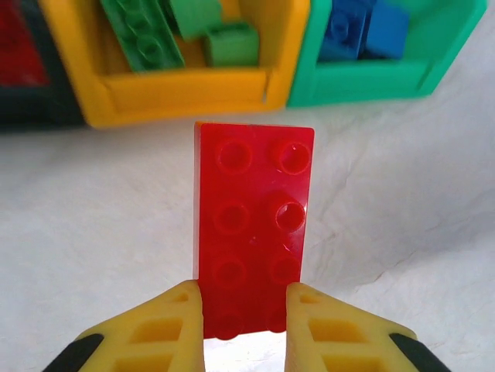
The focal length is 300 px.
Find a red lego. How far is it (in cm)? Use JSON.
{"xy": [254, 217], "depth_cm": 8.5}
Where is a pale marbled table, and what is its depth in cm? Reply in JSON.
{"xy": [85, 225], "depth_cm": 19.6}
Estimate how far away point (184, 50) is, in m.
0.208
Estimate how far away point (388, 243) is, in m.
0.252
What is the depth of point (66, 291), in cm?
19.2
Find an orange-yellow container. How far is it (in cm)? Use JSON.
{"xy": [186, 97], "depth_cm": 17.6}
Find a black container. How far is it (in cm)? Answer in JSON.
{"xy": [35, 116], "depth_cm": 16.1}
